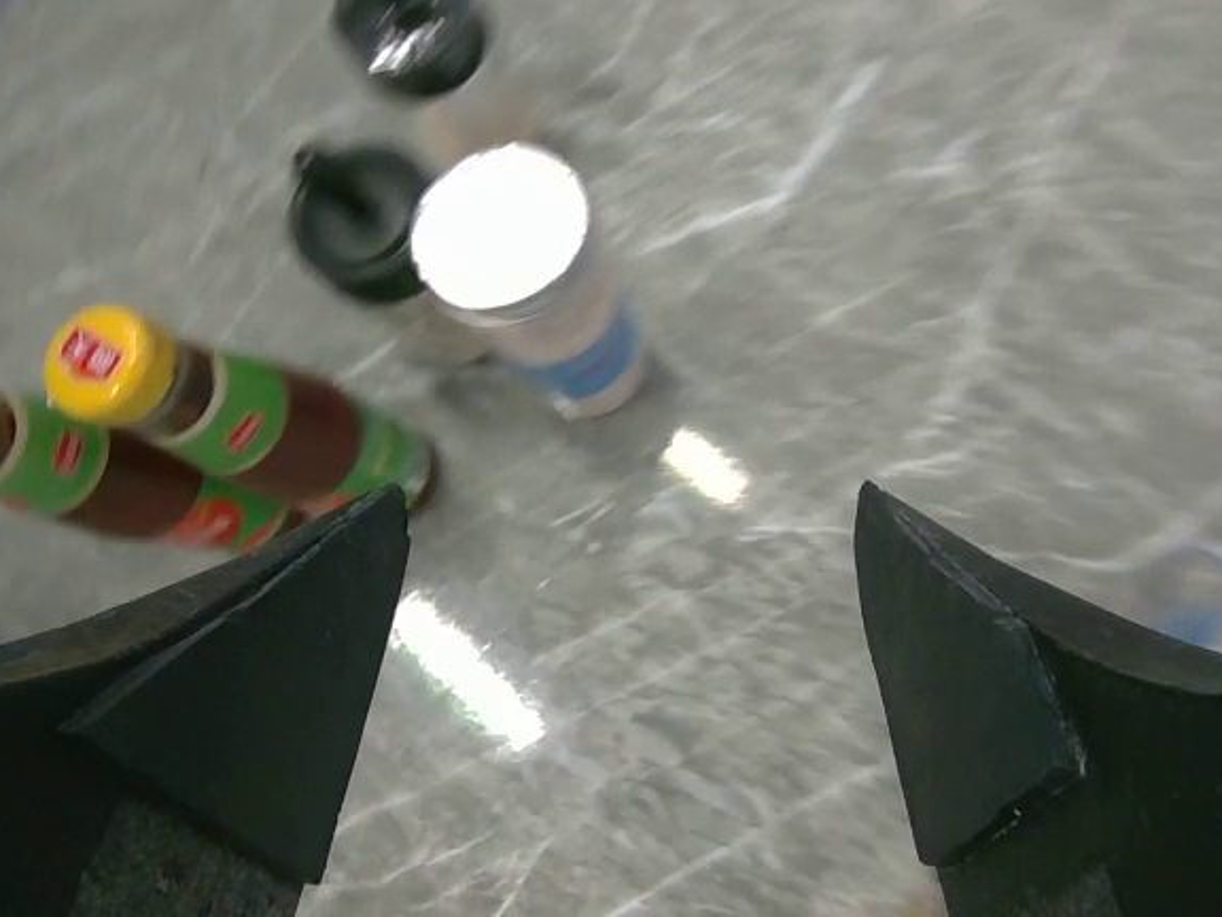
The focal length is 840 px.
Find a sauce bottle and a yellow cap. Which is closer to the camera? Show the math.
Sauce bottle: at (268, 427), depth ≈ 27.7 cm
Yellow cap: at (109, 359), depth ≈ 22.6 cm
Compare the depths: 22.6 < 27.7
Closer to the camera: yellow cap
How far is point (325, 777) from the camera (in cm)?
11.3
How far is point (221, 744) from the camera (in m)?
0.087
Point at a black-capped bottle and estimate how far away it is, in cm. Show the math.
Pixel: (410, 15)
Edge pixels: (361, 68), (482, 7)
Span in pixels = √((482 − 361)² + (68 − 7)²) = 136 px
Real span ≈ 5.6 cm
Depth = focal length × real span / span in pixels = 840 × 5.6 / 136 = 34.6 cm
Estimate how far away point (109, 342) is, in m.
0.228
